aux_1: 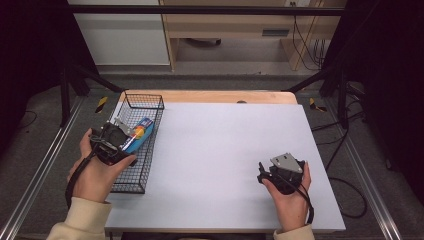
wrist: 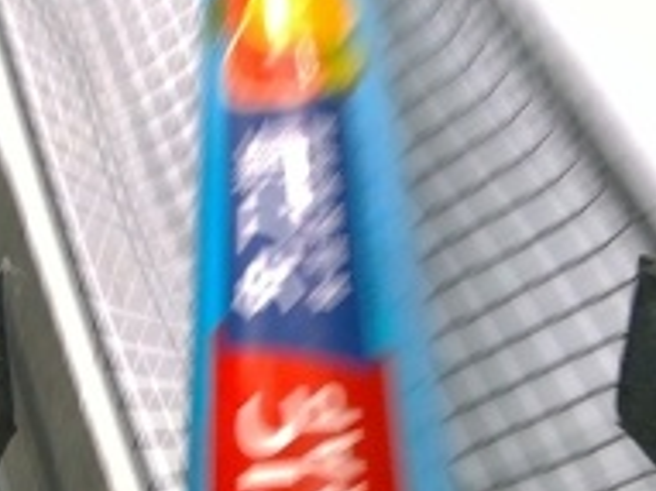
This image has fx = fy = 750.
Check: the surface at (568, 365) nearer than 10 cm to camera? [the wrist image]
no

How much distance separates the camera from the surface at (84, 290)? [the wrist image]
23.0 cm

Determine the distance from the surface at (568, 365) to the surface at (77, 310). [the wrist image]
15.4 cm

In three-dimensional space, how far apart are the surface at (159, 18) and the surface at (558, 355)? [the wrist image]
21.5 cm

